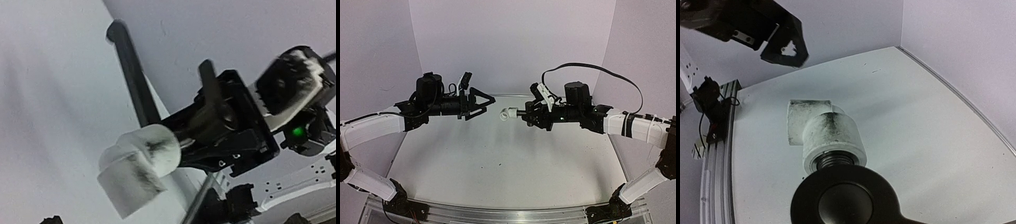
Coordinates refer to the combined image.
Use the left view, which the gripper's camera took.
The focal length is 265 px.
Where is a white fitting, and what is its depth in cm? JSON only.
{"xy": [134, 167], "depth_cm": 16.3}
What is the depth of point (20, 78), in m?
0.406
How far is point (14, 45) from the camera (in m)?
0.419
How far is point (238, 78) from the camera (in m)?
0.264
